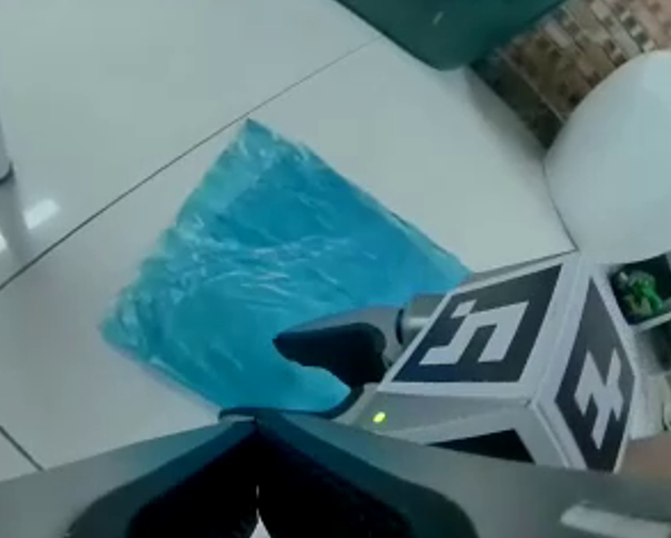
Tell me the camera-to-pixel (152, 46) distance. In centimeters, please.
34.6 centimetres.

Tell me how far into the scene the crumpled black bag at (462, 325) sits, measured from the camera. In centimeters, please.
I can't answer that: there isn't a crumpled black bag in the photo.

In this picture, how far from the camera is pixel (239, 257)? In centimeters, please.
29.9 centimetres.

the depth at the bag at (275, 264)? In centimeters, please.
31.7 centimetres.

